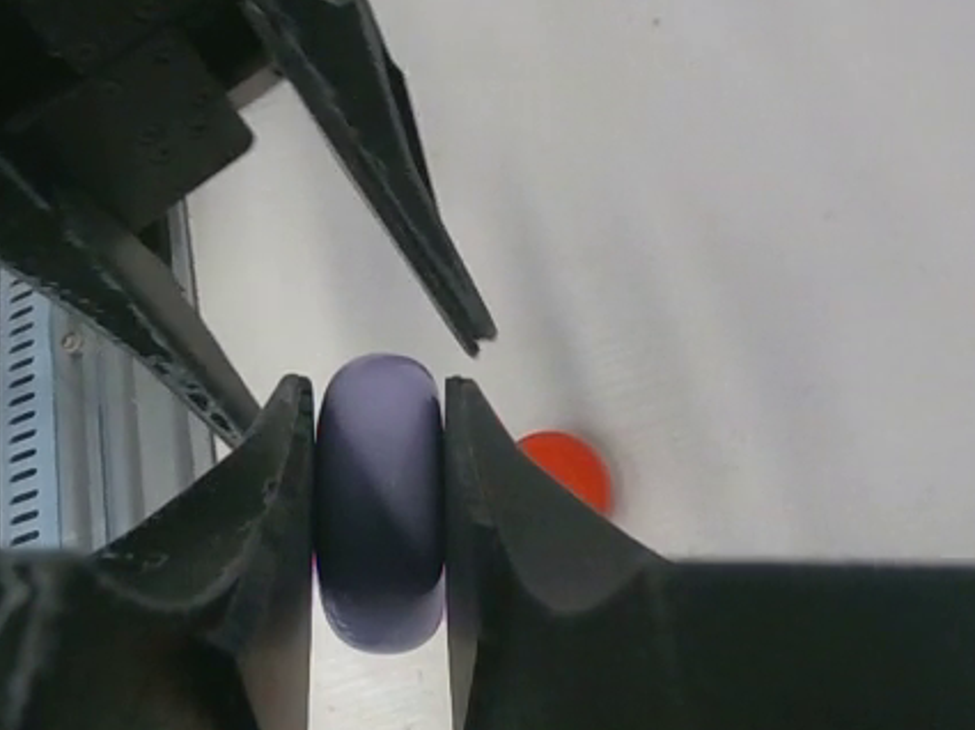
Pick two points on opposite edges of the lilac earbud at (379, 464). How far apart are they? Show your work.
Physical size ≈ 4.6 cm
Opposite edges: (379, 354), (379, 650)
Apparent size = 650 - 354 = 296 px
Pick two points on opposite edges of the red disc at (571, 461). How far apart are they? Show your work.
Physical size ≈ 3.9 cm
Opposite edges: (534, 433), (611, 492)
Apparent size = sqrt((611 - 534)^2 + (492 - 433)^2) = 97 px
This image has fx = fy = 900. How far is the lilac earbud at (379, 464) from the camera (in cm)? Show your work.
Distance = focal length * physical size / apparent size = 900 * 4.6 / 296 = 14.0 cm
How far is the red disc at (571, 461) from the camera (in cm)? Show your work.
Distance = focal length * physical size / apparent size = 900 * 3.9 / 97 = 36.2 cm
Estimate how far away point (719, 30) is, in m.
0.443
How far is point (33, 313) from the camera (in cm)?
51.9
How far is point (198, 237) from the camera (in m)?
0.498
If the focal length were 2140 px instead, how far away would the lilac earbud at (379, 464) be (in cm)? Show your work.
Distance = focal length * physical size / apparent size = 2140 * 4.6 / 296 = 33.3 cm
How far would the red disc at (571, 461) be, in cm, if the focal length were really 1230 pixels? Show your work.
Distance = focal length * physical size / apparent size = 1230 * 3.9 / 97 = 49.5 cm
